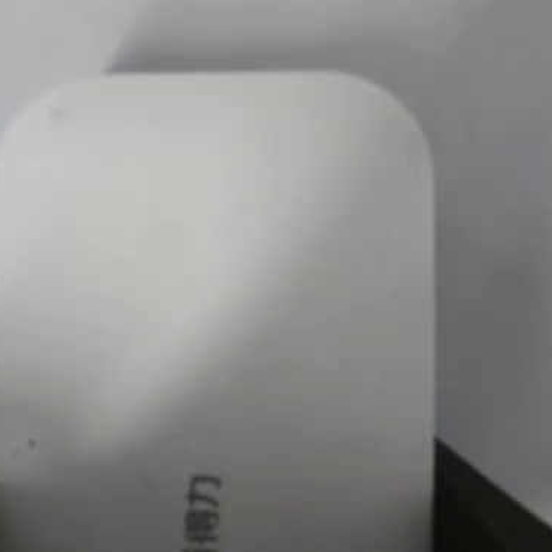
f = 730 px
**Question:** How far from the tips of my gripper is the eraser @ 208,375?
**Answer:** Around 0.031 meters

